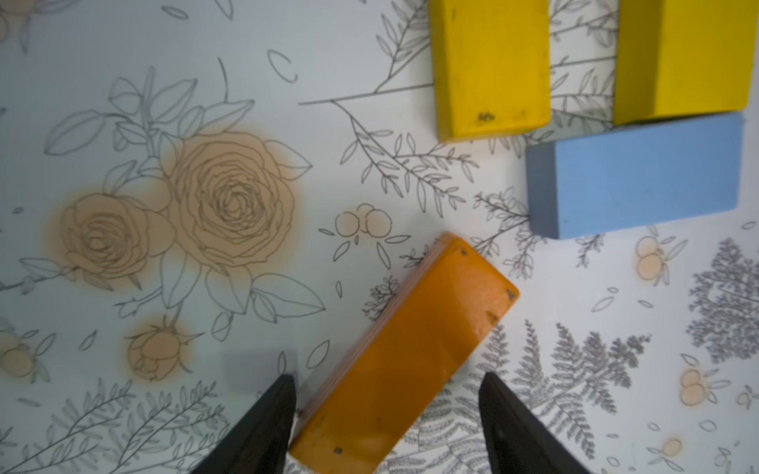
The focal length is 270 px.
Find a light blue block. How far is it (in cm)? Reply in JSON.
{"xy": [662, 172], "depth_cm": 8.2}
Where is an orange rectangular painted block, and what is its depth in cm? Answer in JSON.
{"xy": [454, 298], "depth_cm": 8.3}
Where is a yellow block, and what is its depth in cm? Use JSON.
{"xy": [491, 36], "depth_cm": 7.2}
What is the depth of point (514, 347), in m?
0.103
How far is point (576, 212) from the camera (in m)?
0.082
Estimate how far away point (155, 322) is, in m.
0.091
